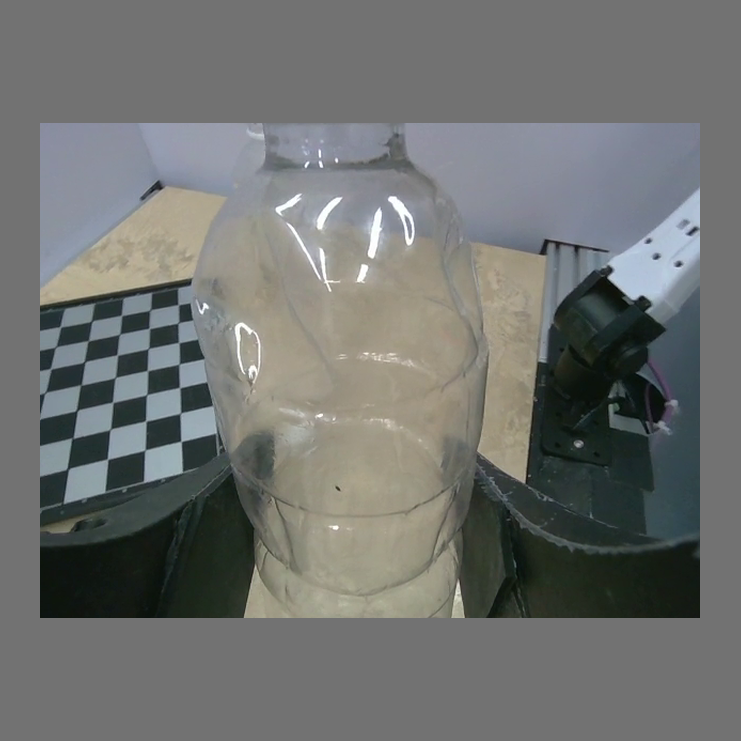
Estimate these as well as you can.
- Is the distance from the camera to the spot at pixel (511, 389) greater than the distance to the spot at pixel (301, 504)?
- yep
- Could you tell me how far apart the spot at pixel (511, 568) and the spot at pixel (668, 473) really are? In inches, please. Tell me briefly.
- Just about 17.6 inches.
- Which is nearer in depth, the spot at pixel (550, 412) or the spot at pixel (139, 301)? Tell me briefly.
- The spot at pixel (550, 412), by the look of it.
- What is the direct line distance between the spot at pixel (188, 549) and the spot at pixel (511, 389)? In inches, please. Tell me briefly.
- About 18.1 inches apart.
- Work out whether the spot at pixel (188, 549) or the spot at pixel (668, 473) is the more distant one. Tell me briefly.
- My answer is the spot at pixel (668, 473).
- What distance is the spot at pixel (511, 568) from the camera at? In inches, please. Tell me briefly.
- That's 2.9 inches.
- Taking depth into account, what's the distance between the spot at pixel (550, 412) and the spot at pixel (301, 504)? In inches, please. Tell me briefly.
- Straight line: 17.5 inches.
